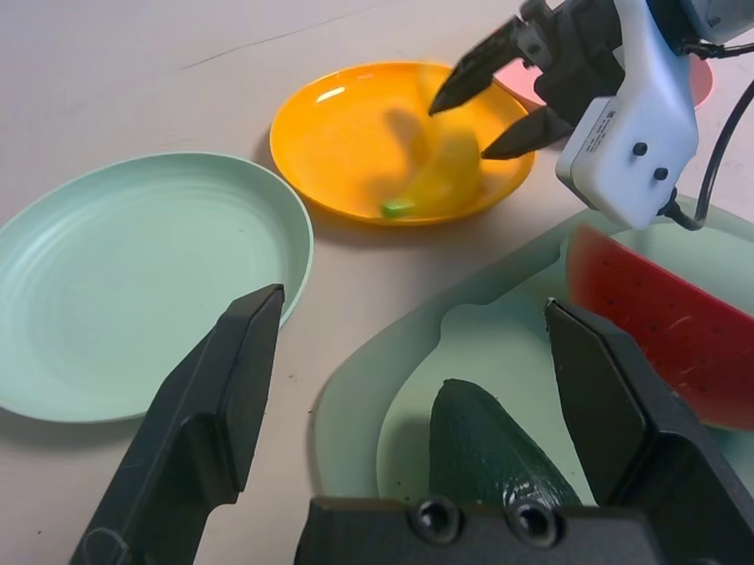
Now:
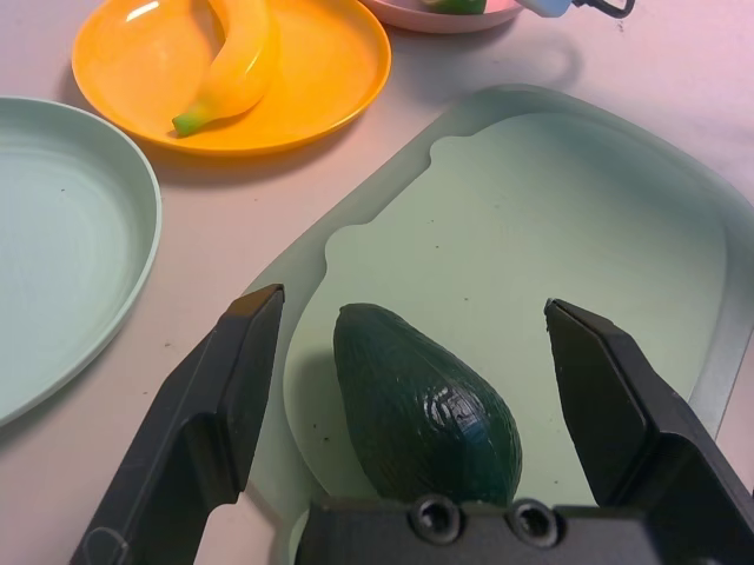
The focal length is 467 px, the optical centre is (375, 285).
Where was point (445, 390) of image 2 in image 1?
[527, 484]
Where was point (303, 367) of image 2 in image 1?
[400, 429]
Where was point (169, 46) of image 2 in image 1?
[345, 124]
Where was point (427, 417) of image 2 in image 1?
[503, 505]
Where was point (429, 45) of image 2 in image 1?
hidden
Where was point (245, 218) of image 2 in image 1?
[377, 280]
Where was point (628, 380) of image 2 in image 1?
on the gripper
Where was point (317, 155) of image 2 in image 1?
[452, 234]
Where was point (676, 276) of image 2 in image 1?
out of view
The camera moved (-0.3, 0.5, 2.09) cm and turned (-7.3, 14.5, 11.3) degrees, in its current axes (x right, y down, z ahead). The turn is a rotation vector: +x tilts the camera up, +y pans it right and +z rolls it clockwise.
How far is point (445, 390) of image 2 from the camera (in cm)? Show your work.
Match in image 1: (527, 484)
Lens distortion: small
Without the rotation = (527, 484) rotated by (7.3, -14.5, -11.3) degrees = (428, 389)
Disparity in x = 428 - 445 = -17 px
Pixels from centre = 428 - 375 = 53 px
Depth = (focal length × move right - pixels from centre × move ahead) / disparity = (467 × (-0.3) - 53 × 2.09) / (-17) = (-140.1 - 110.77) / (-17) = -250.87 / (-17) = 14.8 cm
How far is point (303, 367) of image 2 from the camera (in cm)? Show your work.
Match in image 1: (400, 429)
Lens distortion: small
Without the rotation = (400, 429) rotated by (7.3, -14.5, -11.3) degrees = (304, 371)
Disparity in y = 371 - 367 = 4 px, too small to triangulate
Depth ≈ 22.0 cm
